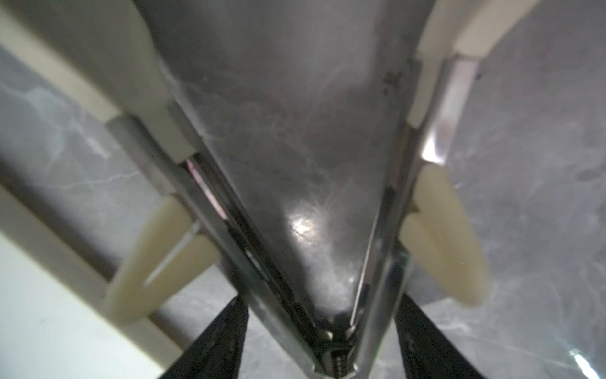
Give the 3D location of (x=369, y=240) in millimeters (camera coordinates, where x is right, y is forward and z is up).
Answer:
(26, 82, -18)

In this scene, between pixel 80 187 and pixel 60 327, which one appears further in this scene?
pixel 60 327

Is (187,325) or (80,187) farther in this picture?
(187,325)

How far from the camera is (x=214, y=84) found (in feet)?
0.214

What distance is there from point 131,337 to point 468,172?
15.0cm

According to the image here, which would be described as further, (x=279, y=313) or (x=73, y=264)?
(x=73, y=264)

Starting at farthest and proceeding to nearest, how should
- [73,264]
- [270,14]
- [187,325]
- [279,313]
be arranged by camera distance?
[187,325] > [73,264] > [279,313] > [270,14]

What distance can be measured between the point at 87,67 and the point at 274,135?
0.135 ft

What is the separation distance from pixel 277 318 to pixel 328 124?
6.3cm

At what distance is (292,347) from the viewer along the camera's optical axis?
0.084 metres

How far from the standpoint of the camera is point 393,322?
0.100 metres

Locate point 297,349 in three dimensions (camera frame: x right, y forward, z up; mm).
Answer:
(-2, 85, -57)

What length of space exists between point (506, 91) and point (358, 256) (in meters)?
0.068

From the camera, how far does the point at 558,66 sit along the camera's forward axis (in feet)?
0.166

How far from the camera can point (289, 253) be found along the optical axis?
0.089m

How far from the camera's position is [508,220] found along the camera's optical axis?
7.1 centimetres

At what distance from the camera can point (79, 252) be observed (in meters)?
0.103

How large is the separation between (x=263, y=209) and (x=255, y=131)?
1.06 inches

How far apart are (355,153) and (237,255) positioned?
4.6cm

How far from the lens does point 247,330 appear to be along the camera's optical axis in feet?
0.375

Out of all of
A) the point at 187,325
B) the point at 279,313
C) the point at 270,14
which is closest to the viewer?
the point at 270,14

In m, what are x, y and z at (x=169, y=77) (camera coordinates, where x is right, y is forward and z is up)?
(-0.039, 0.066, 0.031)

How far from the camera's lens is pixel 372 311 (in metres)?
0.069
